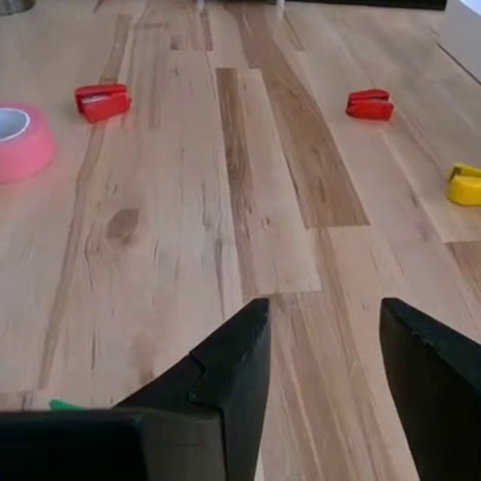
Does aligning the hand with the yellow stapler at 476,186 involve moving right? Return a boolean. true
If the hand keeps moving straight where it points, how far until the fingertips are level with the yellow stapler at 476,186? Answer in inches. 7.8 inches
